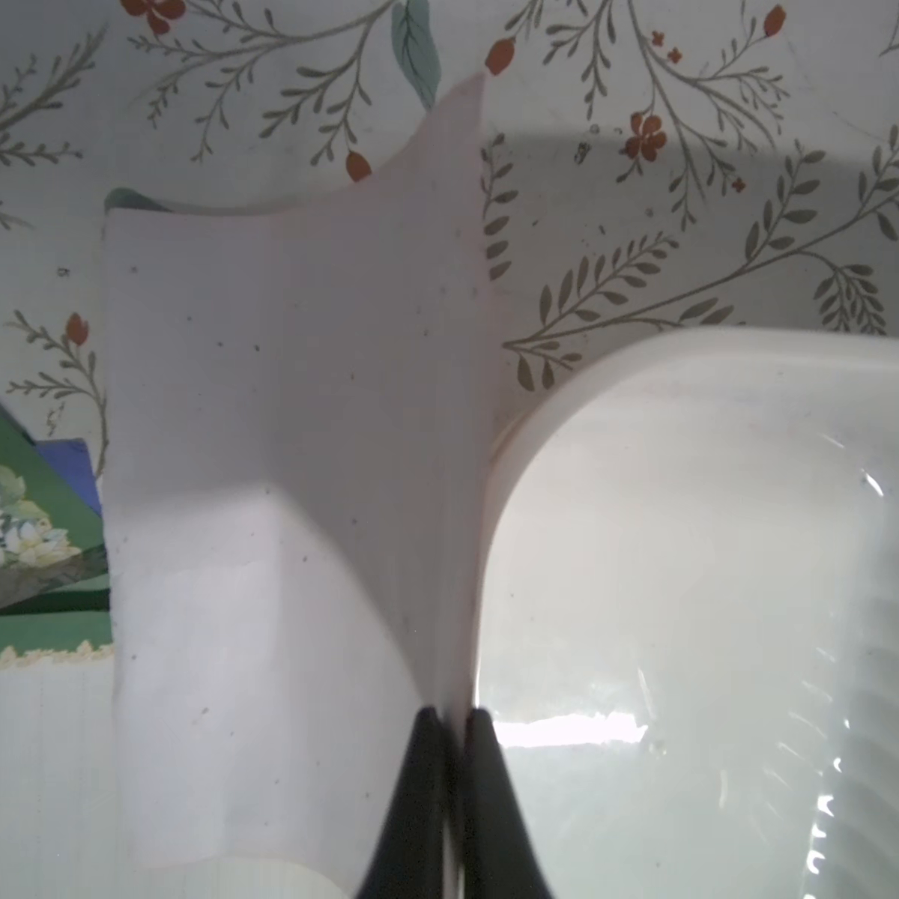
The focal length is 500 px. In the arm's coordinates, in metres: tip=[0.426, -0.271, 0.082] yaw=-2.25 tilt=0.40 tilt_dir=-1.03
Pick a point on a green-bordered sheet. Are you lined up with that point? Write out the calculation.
Green-bordered sheet: pixel (4, 822)
Going straight down, the gripper lands at: (424, 614)
Error right in the picture: about -0.114 m
Error up in the picture: about -0.045 m
Picture right, in the arm's axes = (cos(yaw), sin(yaw)) = (cos(-2.25), sin(-2.25)) = (-0.628, -0.778)
Picture up, in the arm's axes = (-sin(yaw), cos(yaw)) = (0.778, -0.628)
Move = error right * picture right + error up * picture up = -0.114 * (-0.628, -0.778) + (-0.045) * (0.778, -0.628) = (0.037, 0.117) m
New position = tip + move = (0.426, -0.271) + (0.037, 0.117) = (0.463, -0.154) m
Length of the move = sqrt(0.037^2 + 0.117^2) = 0.123 m
Lined up (within 0.02 m)? 0.123 >= 0.02, so no
